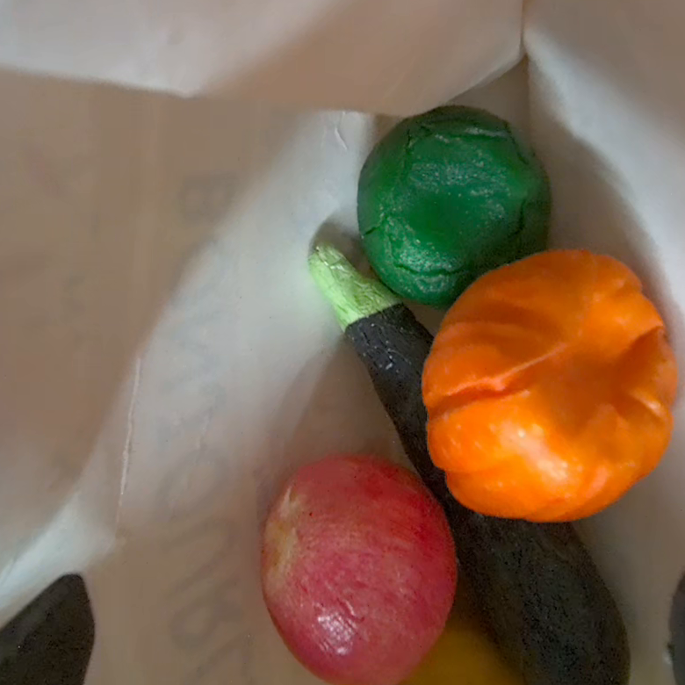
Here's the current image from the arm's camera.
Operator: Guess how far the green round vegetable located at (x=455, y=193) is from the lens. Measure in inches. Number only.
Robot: 8
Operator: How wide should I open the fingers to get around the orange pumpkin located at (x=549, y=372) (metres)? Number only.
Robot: 0.07
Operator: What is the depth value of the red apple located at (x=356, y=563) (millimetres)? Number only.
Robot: 169
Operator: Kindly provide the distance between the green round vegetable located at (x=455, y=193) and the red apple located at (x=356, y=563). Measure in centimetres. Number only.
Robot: 11
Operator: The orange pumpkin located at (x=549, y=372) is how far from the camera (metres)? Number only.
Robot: 0.15
